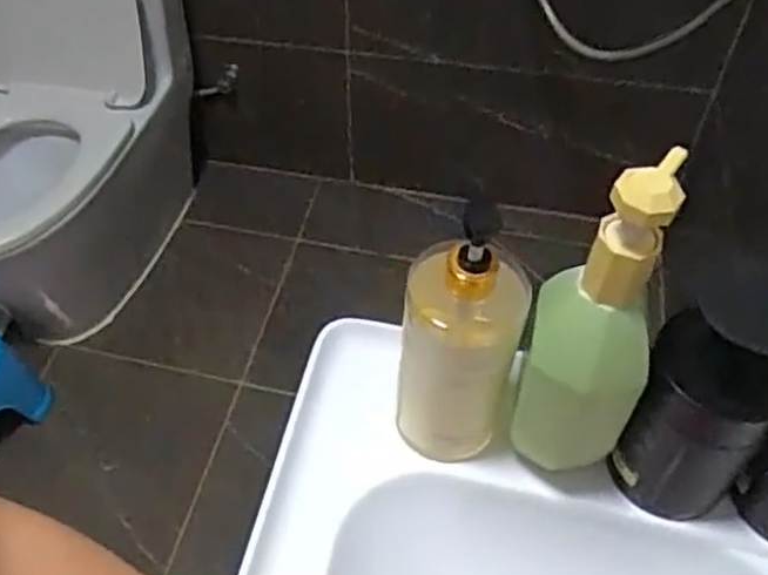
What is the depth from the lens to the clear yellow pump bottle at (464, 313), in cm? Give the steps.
Edges: (490, 201), (425, 457)
Actual span parallel to the image plane ≈ 17.8 cm
Span in the image = √((490 − 425)² + (457 − 201)²) = 264 px
Focal length ≈ 790 px
Depth = focal length × actual span / span in the image = 790 × 17.8 / 264 = 53.3 cm
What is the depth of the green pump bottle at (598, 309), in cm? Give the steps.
Edges: (634, 167), (561, 470)
Actual span parallel to the image plane ≈ 19.0 cm
Span in the image = √((634 − 561)² + (470 − 167)²) = 312 px
Depth = focal length × actual span / span in the image = 790 × 19.0 / 312 = 48.1 cm
